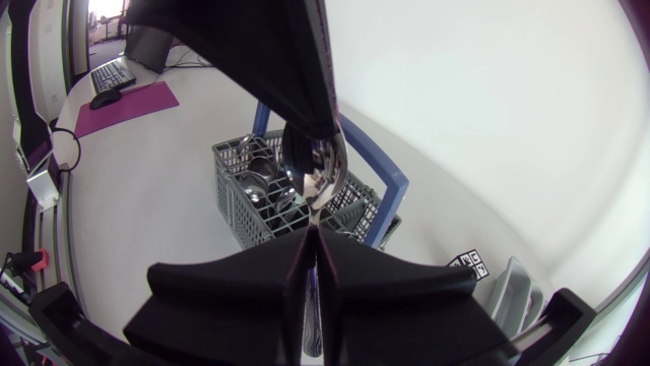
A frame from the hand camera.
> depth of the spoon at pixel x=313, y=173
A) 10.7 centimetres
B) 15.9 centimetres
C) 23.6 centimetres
A
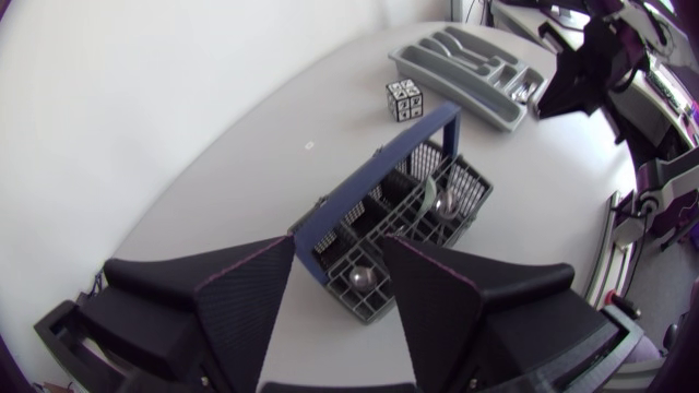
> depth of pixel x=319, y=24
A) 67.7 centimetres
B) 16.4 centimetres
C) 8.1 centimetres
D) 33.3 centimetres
A
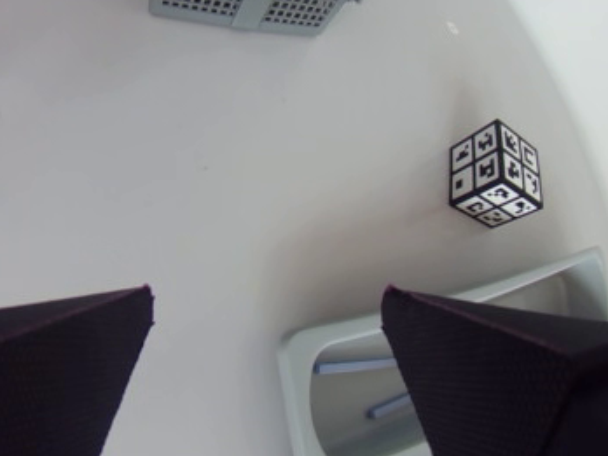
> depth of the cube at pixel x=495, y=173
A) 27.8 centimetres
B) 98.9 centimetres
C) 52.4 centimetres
A
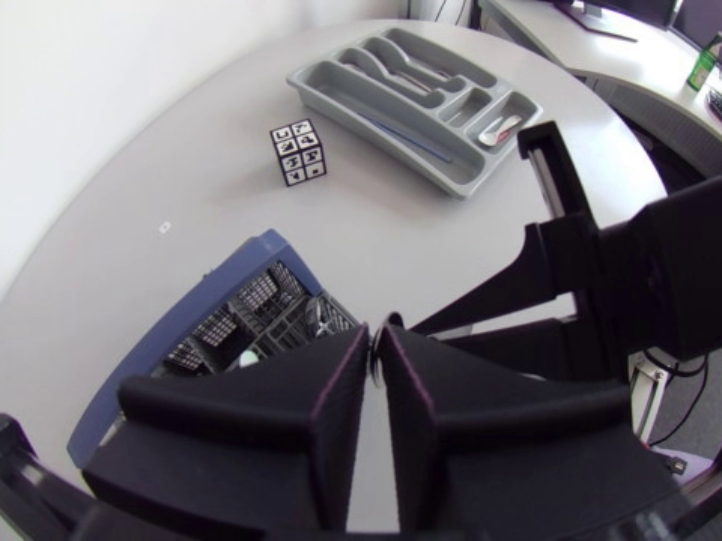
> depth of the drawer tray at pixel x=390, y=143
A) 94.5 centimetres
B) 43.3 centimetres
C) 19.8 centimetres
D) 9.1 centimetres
B
